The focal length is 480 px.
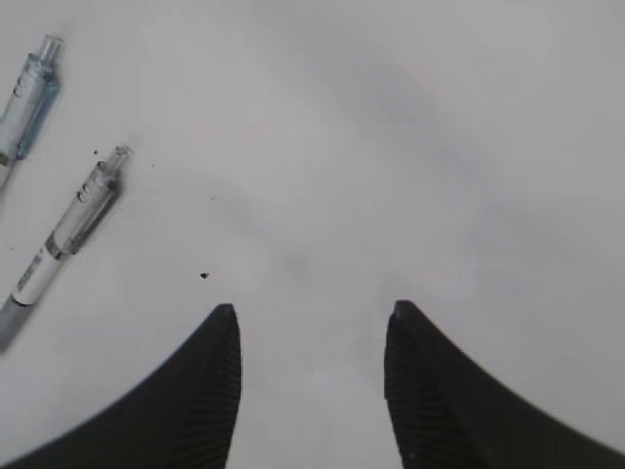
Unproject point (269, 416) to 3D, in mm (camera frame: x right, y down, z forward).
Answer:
(-23, 104, 249)

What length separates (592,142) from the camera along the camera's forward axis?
0.204 metres

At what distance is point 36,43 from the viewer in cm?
22.1

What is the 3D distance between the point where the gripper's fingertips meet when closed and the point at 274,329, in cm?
12.2

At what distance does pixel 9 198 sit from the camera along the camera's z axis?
0.781 ft

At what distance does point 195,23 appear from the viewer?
0.695ft

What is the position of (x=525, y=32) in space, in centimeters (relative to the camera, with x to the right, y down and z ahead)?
(8.7, -7.5, 19.8)

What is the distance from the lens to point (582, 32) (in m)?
0.196

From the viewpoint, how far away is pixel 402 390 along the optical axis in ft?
0.337

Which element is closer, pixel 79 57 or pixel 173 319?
pixel 79 57

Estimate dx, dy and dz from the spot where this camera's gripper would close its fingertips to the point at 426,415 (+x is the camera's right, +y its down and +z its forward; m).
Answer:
(0.021, 0.011, -0.034)

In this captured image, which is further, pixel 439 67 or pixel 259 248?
pixel 259 248

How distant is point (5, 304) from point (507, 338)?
24.6cm

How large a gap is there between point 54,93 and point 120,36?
4.2 cm

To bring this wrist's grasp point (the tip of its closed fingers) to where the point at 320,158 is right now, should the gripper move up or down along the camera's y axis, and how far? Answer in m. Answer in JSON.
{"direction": "up", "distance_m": 0.051}

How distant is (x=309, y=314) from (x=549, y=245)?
0.375ft

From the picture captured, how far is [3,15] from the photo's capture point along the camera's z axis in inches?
8.65

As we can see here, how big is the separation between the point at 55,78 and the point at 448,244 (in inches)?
7.74

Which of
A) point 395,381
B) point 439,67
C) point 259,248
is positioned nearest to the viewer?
point 395,381

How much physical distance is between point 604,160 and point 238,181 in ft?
0.525

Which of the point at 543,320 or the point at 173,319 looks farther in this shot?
the point at 173,319

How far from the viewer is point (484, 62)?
0.202 metres

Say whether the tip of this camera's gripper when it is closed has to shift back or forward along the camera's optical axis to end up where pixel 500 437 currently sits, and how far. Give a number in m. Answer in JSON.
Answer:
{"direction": "back", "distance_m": 0.056}

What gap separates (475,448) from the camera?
2.47 inches

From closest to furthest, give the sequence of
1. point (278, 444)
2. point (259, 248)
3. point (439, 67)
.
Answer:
point (439, 67) < point (259, 248) < point (278, 444)

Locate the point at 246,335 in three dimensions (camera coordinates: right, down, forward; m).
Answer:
(-0.034, 0.060, 0.240)
